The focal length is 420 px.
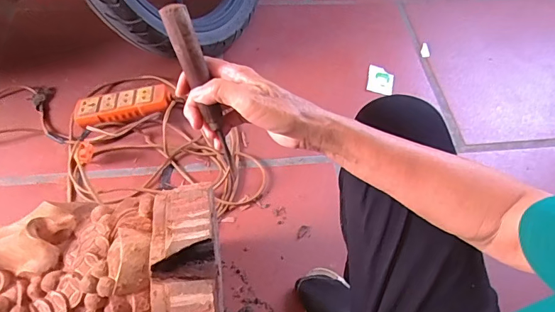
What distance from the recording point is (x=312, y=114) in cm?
37.7

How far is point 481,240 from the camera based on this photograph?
0.407 metres

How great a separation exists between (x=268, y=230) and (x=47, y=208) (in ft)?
1.276

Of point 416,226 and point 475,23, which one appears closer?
point 416,226

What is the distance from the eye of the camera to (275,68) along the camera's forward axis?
3.328 ft

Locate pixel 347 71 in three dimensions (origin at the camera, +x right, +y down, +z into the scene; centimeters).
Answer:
(17.4, -20.9, 103.5)

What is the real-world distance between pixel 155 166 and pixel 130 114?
0.379 feet

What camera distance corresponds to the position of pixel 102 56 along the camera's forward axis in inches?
39.91

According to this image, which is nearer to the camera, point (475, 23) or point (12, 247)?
point (12, 247)

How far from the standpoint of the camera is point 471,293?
45.0cm

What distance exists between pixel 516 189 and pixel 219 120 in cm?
29.2

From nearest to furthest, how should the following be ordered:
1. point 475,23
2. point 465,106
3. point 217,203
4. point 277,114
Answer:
point 277,114 → point 217,203 → point 465,106 → point 475,23

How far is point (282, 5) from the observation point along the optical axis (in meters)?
1.122

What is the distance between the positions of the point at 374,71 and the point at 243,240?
0.540 m

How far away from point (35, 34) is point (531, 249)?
3.588 ft

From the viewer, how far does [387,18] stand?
118.7 centimetres

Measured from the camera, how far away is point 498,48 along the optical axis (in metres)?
1.133

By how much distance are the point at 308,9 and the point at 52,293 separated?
0.955 m

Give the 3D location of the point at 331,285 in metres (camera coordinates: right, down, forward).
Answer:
(0.090, 0.217, 0.696)

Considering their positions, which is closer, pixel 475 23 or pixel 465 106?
pixel 465 106

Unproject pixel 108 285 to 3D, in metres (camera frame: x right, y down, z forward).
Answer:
(-0.178, 0.137, 0.439)

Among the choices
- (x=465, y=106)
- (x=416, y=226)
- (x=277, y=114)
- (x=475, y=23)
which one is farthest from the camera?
(x=475, y=23)

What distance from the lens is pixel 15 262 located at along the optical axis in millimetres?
473
